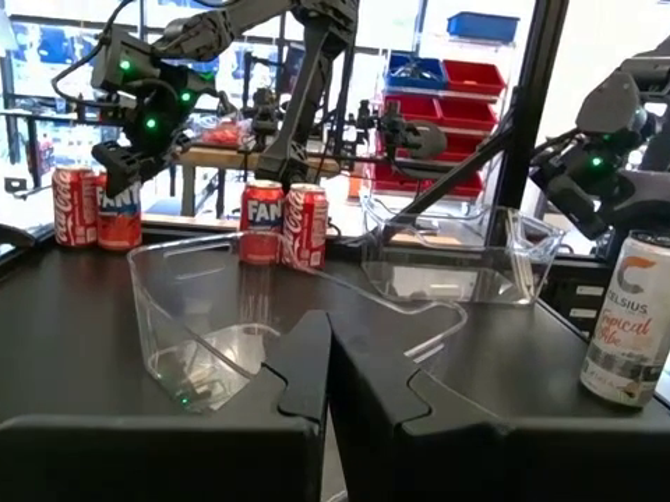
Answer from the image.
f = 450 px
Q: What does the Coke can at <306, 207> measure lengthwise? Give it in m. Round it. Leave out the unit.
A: 0.13
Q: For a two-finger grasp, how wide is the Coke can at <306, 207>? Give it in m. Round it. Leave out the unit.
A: 0.06
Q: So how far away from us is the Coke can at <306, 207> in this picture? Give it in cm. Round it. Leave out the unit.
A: 67
